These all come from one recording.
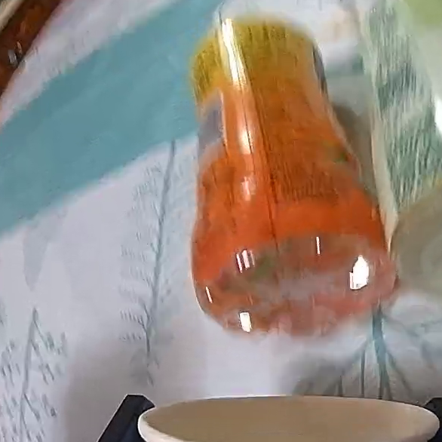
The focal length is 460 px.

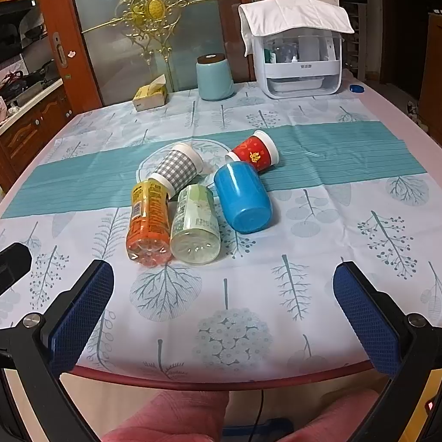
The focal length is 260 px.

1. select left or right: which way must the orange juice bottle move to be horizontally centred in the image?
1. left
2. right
2
